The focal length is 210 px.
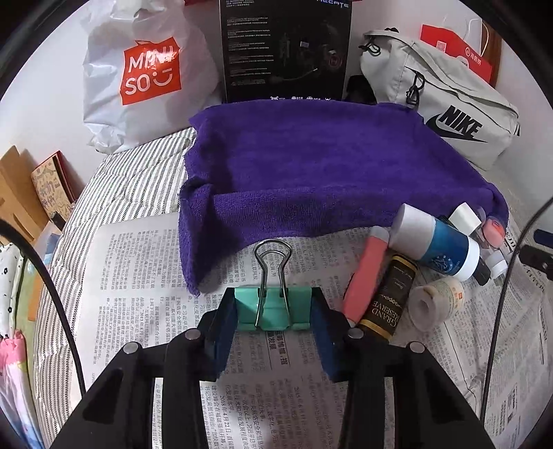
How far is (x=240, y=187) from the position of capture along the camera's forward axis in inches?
7.17

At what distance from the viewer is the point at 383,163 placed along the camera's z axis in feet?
0.69

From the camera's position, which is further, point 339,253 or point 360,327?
point 339,253

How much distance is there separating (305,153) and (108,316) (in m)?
0.24

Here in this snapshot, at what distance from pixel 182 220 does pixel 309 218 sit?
8.1cm

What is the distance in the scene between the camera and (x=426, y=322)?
99 millimetres

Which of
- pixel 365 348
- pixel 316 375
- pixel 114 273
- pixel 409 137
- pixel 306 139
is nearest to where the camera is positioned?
pixel 365 348

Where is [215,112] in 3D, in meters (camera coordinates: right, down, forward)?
(-0.074, -0.165, 0.232)

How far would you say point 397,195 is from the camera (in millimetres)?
132

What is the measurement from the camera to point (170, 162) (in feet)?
0.73

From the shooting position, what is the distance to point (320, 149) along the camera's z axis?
22.1 centimetres

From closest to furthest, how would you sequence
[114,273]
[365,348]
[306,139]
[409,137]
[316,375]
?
[365,348]
[316,375]
[114,273]
[306,139]
[409,137]

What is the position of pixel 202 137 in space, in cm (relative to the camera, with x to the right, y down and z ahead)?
(-7.1, -10.4, 18.8)

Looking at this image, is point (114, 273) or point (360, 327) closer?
point (360, 327)

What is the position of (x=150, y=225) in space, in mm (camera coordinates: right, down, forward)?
(-105, -12, 159)

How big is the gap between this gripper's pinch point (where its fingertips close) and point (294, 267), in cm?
2.4

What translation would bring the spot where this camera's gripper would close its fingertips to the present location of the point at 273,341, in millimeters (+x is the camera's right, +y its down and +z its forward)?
(1, 22, -20)

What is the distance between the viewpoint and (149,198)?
18.7cm

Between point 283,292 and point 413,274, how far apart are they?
0.09 m

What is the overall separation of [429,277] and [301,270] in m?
0.10

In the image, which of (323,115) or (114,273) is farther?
(323,115)

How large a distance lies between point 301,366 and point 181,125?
1.116 feet

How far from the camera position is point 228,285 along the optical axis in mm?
132

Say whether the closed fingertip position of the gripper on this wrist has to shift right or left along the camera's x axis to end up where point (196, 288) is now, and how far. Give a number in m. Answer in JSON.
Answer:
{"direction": "left", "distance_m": 0.045}

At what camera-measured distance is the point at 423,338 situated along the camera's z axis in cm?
10.3

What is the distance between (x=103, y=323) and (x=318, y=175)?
0.726ft

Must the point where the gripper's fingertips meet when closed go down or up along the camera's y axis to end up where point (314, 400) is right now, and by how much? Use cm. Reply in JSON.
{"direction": "down", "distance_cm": 5.0}
